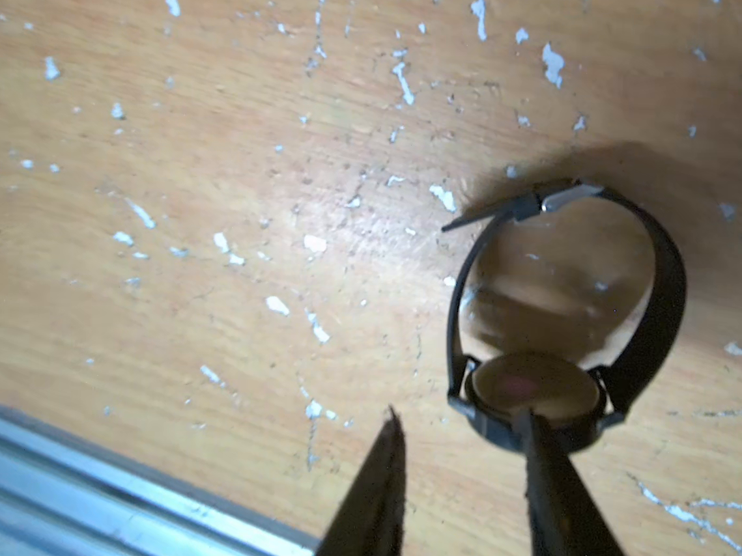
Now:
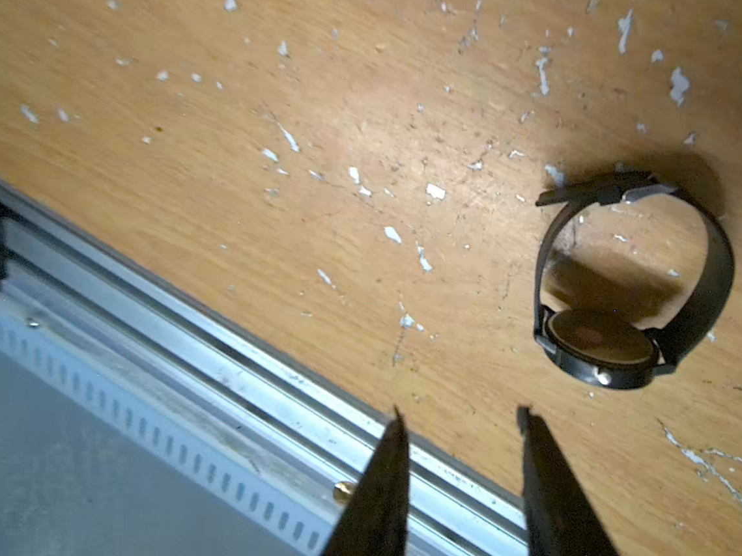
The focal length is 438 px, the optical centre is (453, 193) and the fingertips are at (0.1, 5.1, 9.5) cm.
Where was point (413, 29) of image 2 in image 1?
[253, 59]
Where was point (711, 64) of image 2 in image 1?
[581, 32]
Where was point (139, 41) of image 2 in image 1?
out of view
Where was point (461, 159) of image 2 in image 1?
[335, 198]
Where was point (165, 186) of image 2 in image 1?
[12, 300]
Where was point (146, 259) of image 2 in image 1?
[3, 394]
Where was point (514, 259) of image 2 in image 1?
[419, 307]
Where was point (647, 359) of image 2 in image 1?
[595, 407]
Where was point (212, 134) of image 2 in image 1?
[55, 227]
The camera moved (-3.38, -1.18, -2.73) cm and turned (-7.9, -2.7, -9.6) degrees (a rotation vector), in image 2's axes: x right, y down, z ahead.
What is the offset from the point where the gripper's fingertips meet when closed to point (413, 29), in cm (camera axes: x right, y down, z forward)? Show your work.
Match in image 1: (253, 59)
Lens distortion: small
Without the rotation = (253, 59) rotated by (7.9, 2.7, 9.6) degrees = (298, -39)
Parallax in x = 298 − 413 = -115 px
Pixels from centre = 298 − 453 = -155 px
Depth = (focal length × move right − pixels from centre × move ahead) / parallax = (438 × (-3.38) − (-155) × (-2.73)) / (-115) = (-1480.44 − 423.15) / (-115) = -1903.59 / (-115) = 16.6 cm
Right of the camera ≈ -1.5 cm
Down from the camera ≈ -5.8 cm
Offset = (right, down, depth) − fingertips = (-1.5, -5.8, 16.6) − (0.1, 5.1, 9.5) = (-1.6, -10.9, 7.1) cm
Between the fingers? no
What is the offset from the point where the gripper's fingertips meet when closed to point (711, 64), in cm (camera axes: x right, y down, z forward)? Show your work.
Match in image 1: (581, 32)
Lens distortion: small
Without the rotation = (581, 32) rotated by (7.9, 2.7, 9.6) degrees = (645, -16)
Parallax in y = -16 − 64 = -80 px
Pixels from centre = -16 − 193 = -209 px
Depth = (focal length × move down − pixels from centre × move ahead) / parallax = (438 × (-1.18) − (-209) × (-2.73)) / (-80) = (-516.84 − 570.57) / (-80) = -1087.41 / (-80) = 13.6 cm
Right of the camera ≈ 8.0 cm
Down from the camera ≈ -3.7 cm
Offset = (right, down, depth) − fingertips = (8.0, -3.7, 13.6) − (0.1, 5.1, 9.5) = (7.9, -8.8, 4.1) cm
Between the fingers? no
